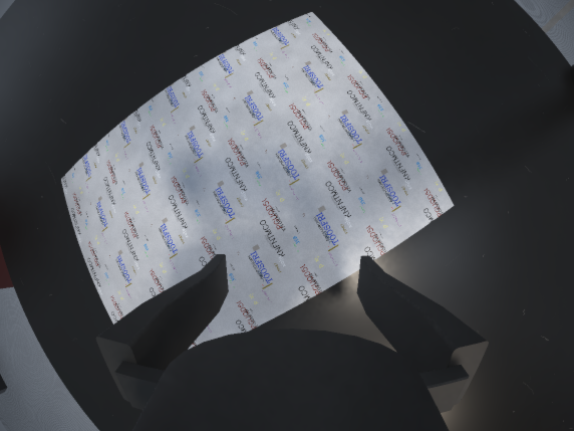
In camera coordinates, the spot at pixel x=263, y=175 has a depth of 7.5 inches.
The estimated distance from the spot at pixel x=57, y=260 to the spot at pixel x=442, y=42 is 17.1 inches.
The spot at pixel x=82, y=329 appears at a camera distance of 7.7 inches.
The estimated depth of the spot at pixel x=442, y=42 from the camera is 7.4 inches.
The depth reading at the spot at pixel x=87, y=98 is 8.4 inches.
